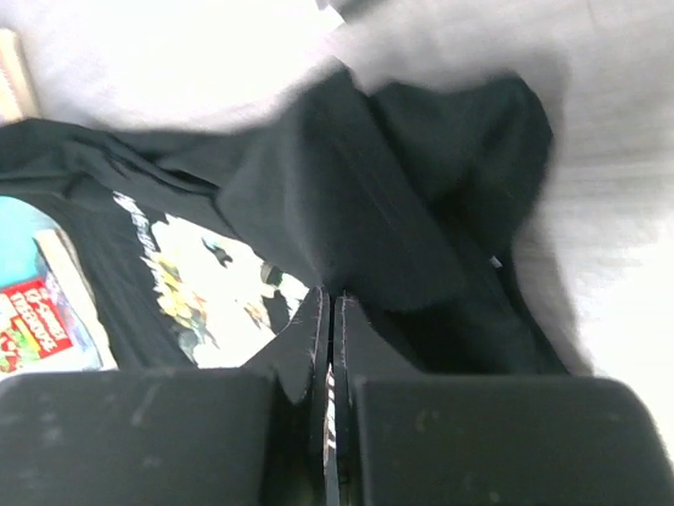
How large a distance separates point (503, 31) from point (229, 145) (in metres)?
0.19

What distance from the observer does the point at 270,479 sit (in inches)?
1.72

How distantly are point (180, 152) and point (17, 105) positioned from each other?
0.36 meters

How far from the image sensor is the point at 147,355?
58.2cm

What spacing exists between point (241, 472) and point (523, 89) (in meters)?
0.17

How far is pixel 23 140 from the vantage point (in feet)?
1.40

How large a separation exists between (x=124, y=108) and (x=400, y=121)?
33.1cm

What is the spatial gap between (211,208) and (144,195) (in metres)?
0.09

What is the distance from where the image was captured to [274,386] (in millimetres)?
42

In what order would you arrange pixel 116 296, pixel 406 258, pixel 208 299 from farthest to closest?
pixel 116 296 → pixel 208 299 → pixel 406 258

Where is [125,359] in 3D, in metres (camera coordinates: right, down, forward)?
(-0.282, 0.142, 0.642)

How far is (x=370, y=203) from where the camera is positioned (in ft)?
0.54

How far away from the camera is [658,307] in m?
0.18

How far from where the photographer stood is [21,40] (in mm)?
536

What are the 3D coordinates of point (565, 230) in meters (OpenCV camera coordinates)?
(0.094, -0.009, 0.193)

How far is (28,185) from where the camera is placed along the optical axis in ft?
1.48

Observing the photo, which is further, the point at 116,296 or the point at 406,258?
the point at 116,296

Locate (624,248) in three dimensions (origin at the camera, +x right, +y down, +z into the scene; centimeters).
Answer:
(11.1, -0.2, 18.0)

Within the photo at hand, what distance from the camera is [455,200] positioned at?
0.19 m

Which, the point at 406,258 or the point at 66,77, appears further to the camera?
the point at 66,77

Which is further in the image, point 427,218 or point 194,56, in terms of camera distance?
point 194,56

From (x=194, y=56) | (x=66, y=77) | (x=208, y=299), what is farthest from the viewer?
(x=66, y=77)

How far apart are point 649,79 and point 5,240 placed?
877 millimetres
